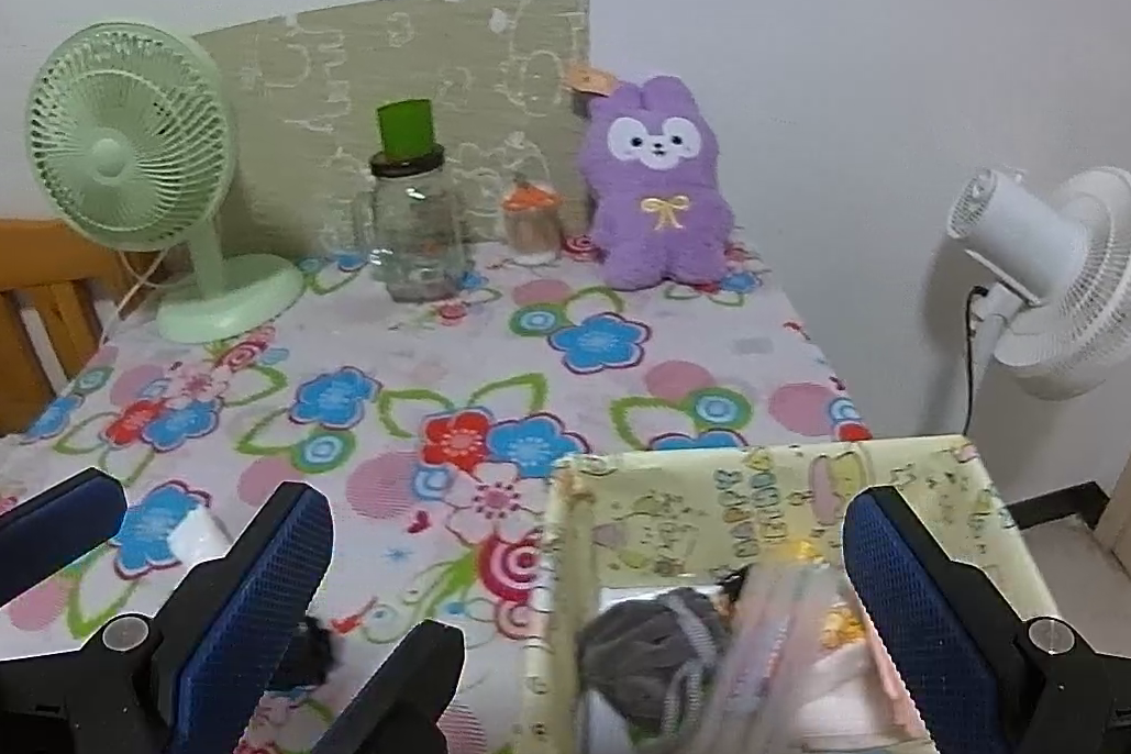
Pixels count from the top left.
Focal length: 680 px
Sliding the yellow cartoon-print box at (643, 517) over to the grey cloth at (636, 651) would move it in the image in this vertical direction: down.
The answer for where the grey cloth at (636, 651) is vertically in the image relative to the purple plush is down.
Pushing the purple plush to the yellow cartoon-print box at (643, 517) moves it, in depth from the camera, closer
